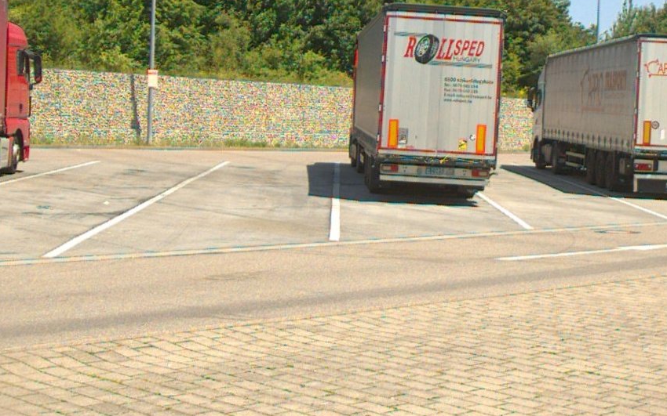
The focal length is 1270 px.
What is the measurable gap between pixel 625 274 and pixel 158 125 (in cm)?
3646

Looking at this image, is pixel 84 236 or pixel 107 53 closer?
pixel 84 236

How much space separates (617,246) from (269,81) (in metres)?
37.6

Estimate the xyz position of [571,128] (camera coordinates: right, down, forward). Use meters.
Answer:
(7.64, -2.41, 40.40)

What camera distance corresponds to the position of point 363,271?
1445 centimetres

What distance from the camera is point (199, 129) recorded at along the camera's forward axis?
50.5 m

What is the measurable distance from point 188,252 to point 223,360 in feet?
29.1

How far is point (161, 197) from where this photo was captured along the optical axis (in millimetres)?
25327

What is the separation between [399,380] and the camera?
24.4 feet

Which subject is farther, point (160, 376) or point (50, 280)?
point (50, 280)

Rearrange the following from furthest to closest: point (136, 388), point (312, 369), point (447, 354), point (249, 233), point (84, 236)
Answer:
point (249, 233) → point (84, 236) → point (447, 354) → point (312, 369) → point (136, 388)

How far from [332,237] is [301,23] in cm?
4140

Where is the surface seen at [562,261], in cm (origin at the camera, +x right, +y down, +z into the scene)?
(288, 64, 1593)

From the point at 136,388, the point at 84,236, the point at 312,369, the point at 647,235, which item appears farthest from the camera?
the point at 647,235

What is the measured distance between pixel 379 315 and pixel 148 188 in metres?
18.2

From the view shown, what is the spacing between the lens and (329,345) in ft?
27.8

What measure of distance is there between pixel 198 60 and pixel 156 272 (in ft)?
130

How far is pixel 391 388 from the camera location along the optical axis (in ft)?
23.5

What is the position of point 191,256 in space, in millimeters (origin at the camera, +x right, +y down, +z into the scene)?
(-1800, 584, 16105)

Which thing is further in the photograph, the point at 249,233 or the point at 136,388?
the point at 249,233

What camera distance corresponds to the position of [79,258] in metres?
15.7

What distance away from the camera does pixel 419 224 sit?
22099 millimetres

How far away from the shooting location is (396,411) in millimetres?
6643
